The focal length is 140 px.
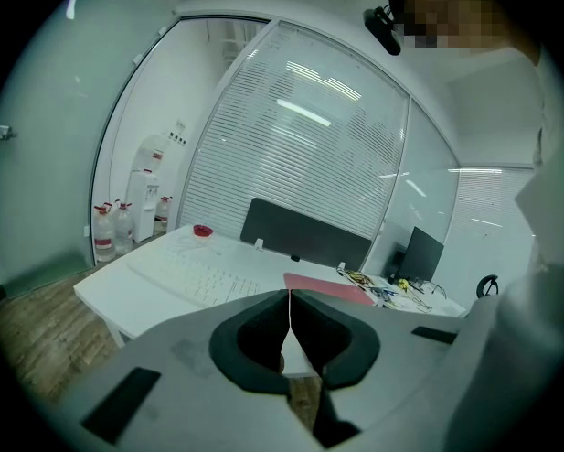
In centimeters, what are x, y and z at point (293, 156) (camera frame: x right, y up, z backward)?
(6.2, 36.6, -68.2)

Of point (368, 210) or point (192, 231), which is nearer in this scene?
point (192, 231)

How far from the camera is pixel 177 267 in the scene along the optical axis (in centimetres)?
34.3

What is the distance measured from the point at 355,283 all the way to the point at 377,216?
47.9 cm

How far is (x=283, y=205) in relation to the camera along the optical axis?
0.729 m

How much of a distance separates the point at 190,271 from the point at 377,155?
1.153 meters

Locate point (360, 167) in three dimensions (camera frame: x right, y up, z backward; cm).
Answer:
(48.5, 35.9, -74.4)

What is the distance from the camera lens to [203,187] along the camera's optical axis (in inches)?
25.51

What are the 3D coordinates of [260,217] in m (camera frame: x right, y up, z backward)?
(-0.105, 0.043, -0.683)

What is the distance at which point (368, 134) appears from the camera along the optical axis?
702 millimetres

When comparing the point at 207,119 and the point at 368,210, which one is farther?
the point at 368,210

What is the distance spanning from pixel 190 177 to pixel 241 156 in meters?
0.290

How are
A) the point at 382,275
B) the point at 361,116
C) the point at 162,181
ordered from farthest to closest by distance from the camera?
the point at 162,181 > the point at 382,275 > the point at 361,116

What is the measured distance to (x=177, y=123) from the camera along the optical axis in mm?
1437

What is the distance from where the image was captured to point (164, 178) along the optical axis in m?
1.639

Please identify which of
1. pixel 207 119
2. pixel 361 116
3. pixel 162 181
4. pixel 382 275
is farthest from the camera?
pixel 162 181

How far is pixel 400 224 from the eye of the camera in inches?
34.17

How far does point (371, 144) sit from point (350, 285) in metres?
0.880

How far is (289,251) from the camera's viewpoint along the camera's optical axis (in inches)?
29.34

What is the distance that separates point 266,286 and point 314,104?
3.115 ft

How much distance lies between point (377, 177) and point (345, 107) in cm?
49.8

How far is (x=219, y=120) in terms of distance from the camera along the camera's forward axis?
1.910 ft
